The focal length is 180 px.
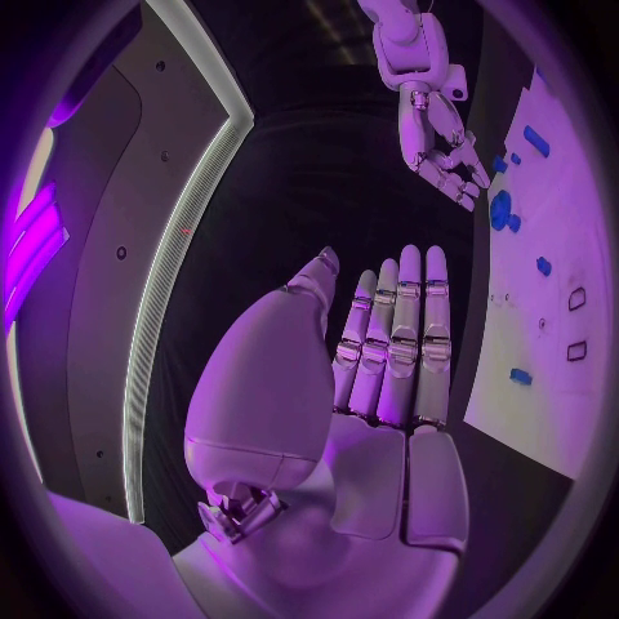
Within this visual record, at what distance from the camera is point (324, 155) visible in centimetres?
74.9

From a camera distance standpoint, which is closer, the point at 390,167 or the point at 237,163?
the point at 390,167

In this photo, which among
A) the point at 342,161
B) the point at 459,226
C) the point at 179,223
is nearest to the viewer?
the point at 459,226

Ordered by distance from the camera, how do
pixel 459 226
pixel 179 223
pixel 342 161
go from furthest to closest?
pixel 179 223 → pixel 342 161 → pixel 459 226

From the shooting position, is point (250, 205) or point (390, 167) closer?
point (390, 167)

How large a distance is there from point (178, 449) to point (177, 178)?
131.5 cm

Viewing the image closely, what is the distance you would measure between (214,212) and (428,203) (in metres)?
1.164

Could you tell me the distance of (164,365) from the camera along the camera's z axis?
833mm

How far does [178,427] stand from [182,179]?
1.218 metres

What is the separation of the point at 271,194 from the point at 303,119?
1.673ft

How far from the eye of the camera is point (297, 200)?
0.742m

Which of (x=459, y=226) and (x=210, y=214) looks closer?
(x=459, y=226)

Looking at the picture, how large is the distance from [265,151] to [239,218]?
0.428 meters

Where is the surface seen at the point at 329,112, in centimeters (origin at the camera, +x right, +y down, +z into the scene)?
(10.3, -93.5, 79.6)

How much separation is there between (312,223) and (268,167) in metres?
0.484

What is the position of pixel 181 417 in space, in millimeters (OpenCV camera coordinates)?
(-668, 438, 694)

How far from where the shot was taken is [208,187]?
3.329ft

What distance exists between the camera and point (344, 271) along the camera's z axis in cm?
61.2

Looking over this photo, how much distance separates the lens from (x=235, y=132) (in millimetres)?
1035

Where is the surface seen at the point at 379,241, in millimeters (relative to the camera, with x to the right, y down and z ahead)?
(241, -195, 587)

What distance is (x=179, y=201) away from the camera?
35.27 inches

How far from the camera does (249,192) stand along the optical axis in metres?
0.876

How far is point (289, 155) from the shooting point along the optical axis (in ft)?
2.731
